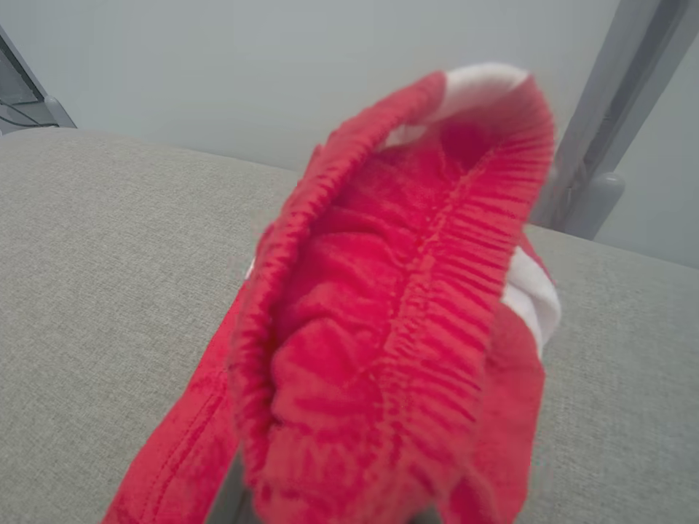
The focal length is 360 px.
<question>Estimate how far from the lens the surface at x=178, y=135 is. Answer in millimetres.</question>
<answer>The camera is 633 mm from the surface at x=178, y=135.</answer>
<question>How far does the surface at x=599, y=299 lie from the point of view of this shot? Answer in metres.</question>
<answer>Somewhere near 0.228 m.</answer>
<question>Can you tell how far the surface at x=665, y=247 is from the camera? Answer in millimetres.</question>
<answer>Looks like 475 mm.</answer>
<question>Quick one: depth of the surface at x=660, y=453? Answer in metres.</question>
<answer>The camera is 0.169 m from the surface at x=660, y=453.</answer>
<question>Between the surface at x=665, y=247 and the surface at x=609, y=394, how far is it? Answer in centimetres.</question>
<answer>Straight line: 40.3 cm.</answer>
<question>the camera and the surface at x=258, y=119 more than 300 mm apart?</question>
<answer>yes</answer>
